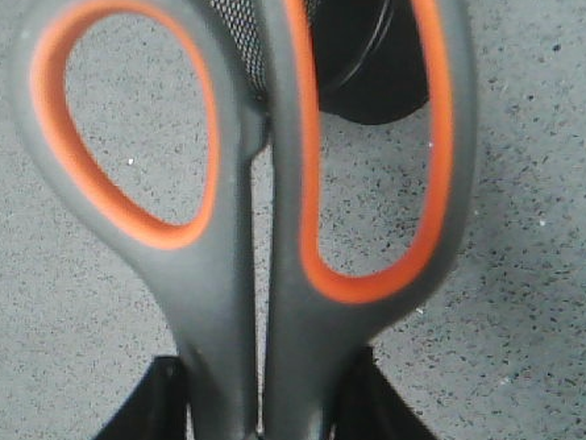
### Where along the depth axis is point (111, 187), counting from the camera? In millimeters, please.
106

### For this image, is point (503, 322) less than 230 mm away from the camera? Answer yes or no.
no

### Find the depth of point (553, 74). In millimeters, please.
295

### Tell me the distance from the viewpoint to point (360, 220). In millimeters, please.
342

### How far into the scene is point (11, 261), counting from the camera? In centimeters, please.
48.3

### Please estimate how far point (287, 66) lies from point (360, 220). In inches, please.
9.6

